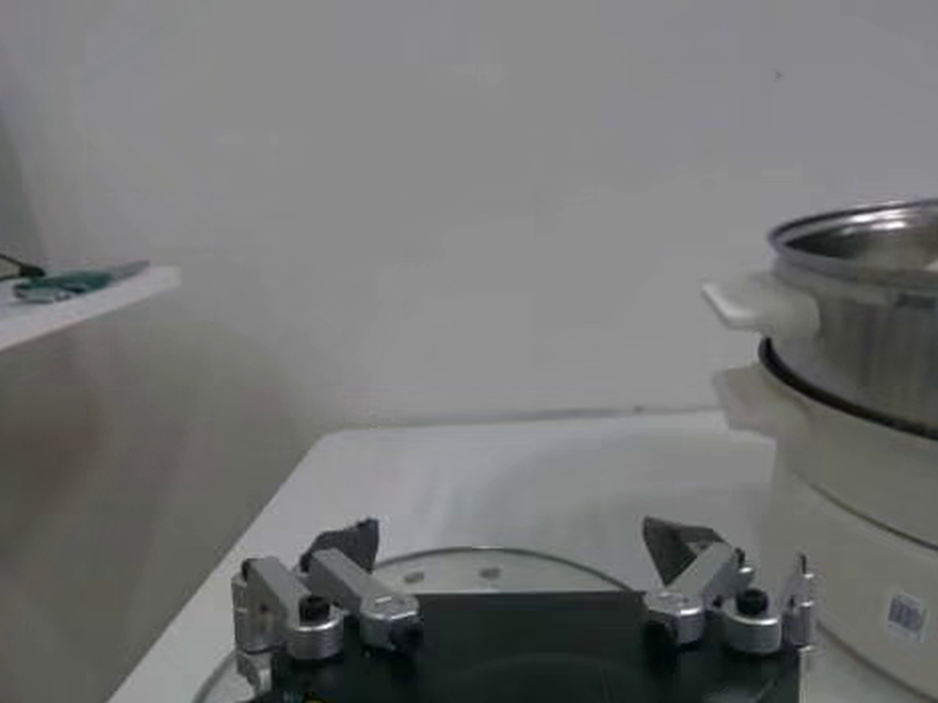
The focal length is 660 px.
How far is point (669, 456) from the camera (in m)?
0.609
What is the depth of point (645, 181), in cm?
63.8
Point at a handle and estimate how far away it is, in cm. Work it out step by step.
Location: (756, 304)
Endpoints: (712, 306), (816, 306)
Apparent size = 816 - 712 = 104 px
Actual size ≈ 5.2 cm
Depth = focal length × actual size / apparent size = 660 × 5.2 / 104 = 33.0 cm
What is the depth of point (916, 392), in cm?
28.7
